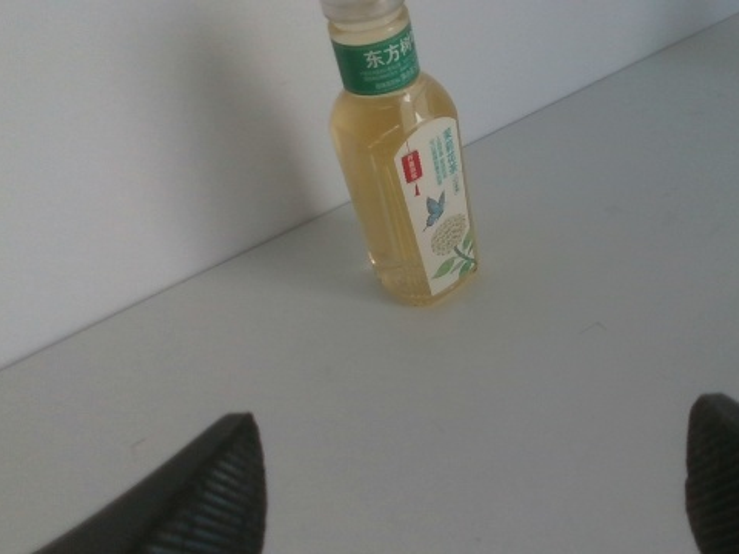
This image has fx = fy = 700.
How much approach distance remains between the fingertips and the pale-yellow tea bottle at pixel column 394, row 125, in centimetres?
approximately 25.7 centimetres
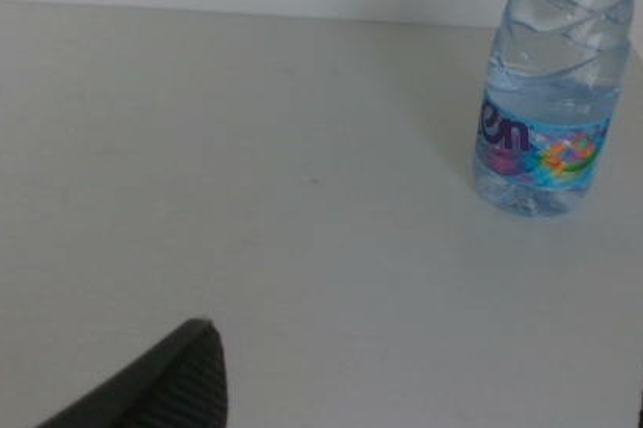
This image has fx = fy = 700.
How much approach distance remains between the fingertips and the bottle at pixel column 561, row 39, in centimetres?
approximately 21.8 centimetres
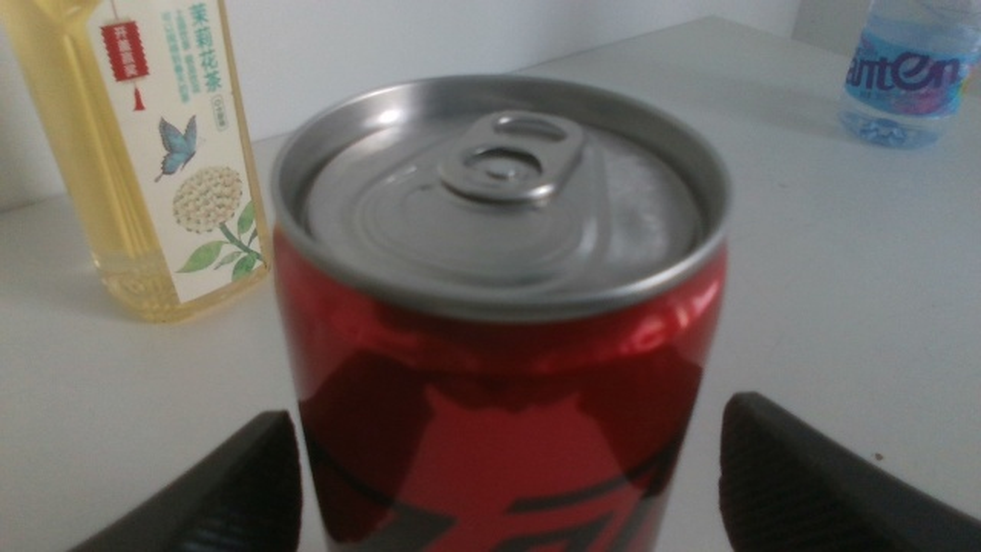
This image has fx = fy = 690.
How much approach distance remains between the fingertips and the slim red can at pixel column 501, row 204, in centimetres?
approximately 1.8 centimetres
